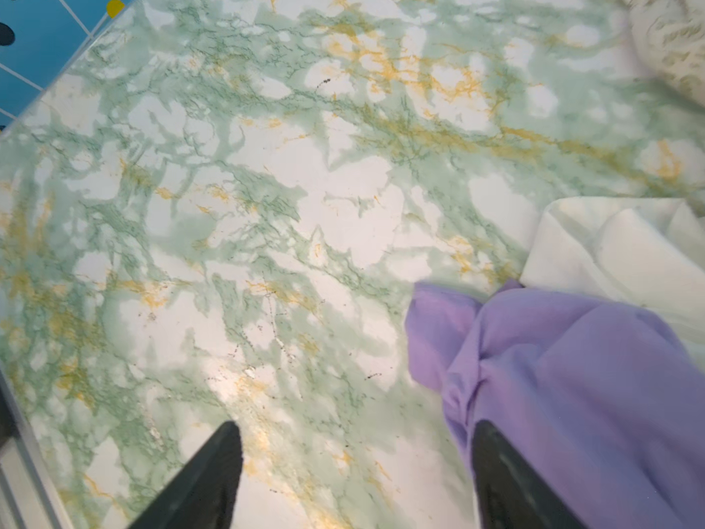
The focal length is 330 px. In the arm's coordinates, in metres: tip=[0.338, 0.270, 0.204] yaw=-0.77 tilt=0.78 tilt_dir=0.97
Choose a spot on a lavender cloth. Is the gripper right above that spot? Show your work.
Lavender cloth: at (600, 346)
Where the gripper would land: (388, 383)
Offset right in the picture ≈ 0.111 m
Offset up in the picture ≈ 0.024 m
Picture right, in the arm's axes = (cos(yaw), sin(yaw)) = (cos(-0.77), sin(-0.77)) = (0.718, -0.696)
Picture up, in the arm's axes = (-sin(yaw), cos(yaw)) = (0.696, 0.718)
Move = offset right × picture right + offset up × picture up = 0.111 × (0.718, -0.696) + 0.024 × (0.696, 0.718) = (0.096, -0.060) m
New position = tip + move = (0.338, 0.270) + (0.096, -0.060) = (0.434, 0.210) m
Distance to move = √(0.096² + (-0.060)²) = 0.113 m
Lined up (within 0.02 m)? 0.113 ≥ 0.02, so no
